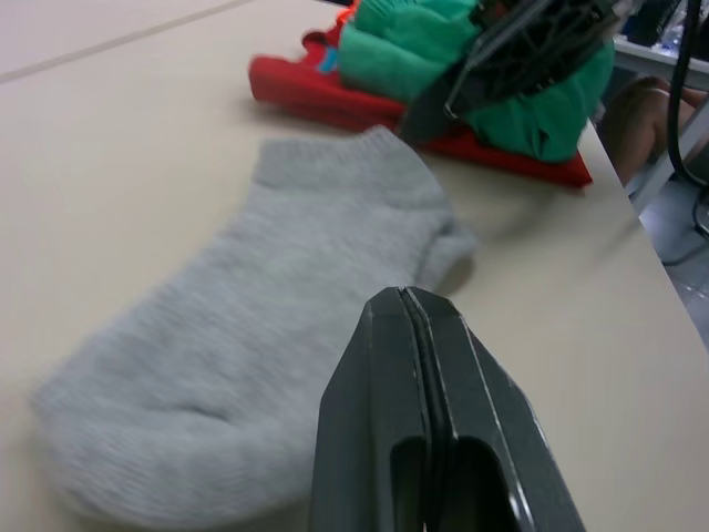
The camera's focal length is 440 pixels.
(1) What's the camera's distance to the spot at (451, 375)? Write numbers in words.
Solution: six centimetres
(2) When you look at this picture and think about how far things are from the camera, which would you say is nearer, the spot at (450, 402) or the spot at (202, 479)?
Solution: the spot at (450, 402)
(3) Could you tell me how far apart the spot at (352, 278) and the spot at (451, 375) really are? Write numbers in words.
Solution: nine centimetres
(4) I need to know if the spot at (352, 278) is closer than 8 centimetres to the camera. (Y/N)
Solution: N
(5) If I'm looking through this camera, how far away is the spot at (269, 165)? Write numbers in words.
Solution: twenty-one centimetres
(6) What's the camera's distance to the spot at (151, 476)? Write numbers in words.
Solution: nine centimetres
